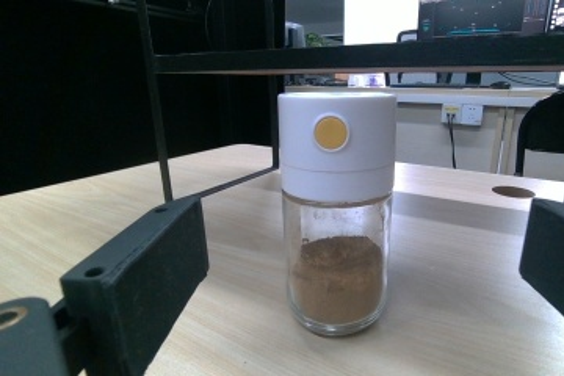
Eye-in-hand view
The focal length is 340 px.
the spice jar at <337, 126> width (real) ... 5.7 centimeters
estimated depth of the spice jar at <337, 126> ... 15.0 centimeters
